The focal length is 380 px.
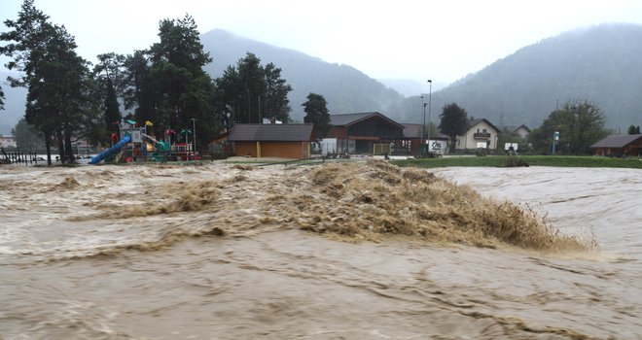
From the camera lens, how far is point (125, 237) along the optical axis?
7004 millimetres

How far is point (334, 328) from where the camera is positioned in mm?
3602

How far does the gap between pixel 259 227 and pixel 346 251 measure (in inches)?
75.9

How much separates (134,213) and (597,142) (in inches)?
2325

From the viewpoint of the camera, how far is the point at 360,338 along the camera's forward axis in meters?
3.43

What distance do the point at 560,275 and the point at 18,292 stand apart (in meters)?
6.94

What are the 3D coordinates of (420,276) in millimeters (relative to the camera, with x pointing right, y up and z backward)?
(1316, -1406, -5047)

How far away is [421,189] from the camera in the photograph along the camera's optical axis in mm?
10812

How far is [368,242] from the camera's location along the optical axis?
6.64 meters

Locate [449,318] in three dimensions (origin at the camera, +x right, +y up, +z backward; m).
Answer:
(1.31, -1.51, -3.89)

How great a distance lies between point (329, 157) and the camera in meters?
38.4

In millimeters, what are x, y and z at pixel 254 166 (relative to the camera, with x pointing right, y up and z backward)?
(-5085, 260, -29172)

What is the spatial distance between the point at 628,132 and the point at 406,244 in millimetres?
66373

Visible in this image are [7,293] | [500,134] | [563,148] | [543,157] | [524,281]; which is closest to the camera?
[7,293]

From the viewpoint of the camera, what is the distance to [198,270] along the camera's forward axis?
16.6ft

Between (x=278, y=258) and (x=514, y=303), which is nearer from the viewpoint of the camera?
(x=514, y=303)

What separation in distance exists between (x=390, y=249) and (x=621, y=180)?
53.0ft

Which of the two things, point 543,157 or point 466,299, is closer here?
point 466,299

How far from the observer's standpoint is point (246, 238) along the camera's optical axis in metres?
6.56

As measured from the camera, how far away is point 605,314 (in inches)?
166

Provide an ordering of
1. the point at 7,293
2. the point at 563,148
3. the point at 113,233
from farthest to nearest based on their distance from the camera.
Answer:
the point at 563,148
the point at 113,233
the point at 7,293

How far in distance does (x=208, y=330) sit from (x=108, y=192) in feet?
38.3
